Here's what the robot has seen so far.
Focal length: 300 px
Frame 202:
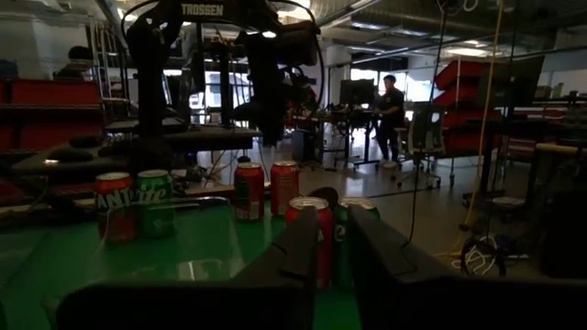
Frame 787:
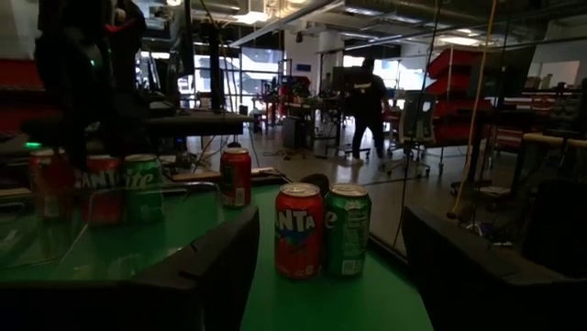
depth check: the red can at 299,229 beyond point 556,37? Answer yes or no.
No
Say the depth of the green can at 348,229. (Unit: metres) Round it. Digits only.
0.4
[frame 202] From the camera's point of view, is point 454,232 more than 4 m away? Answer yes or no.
No
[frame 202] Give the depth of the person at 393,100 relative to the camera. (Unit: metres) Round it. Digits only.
4.6
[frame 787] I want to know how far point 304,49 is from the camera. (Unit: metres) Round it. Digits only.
5.5
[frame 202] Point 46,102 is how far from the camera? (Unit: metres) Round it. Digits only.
2.1
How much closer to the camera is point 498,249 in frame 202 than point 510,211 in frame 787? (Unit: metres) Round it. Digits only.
0.7
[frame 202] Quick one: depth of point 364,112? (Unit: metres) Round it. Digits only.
4.6
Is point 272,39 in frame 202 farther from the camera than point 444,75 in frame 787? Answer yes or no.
No
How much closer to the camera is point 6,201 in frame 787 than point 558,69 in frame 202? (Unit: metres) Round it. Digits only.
4.1
